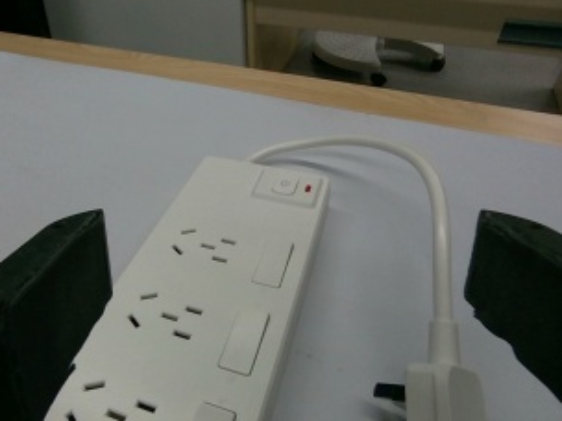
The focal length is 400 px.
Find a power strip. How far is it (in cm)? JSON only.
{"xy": [182, 359], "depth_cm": 16.2}
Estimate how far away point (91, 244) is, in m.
0.085
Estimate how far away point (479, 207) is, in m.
0.258
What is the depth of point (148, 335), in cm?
17.1
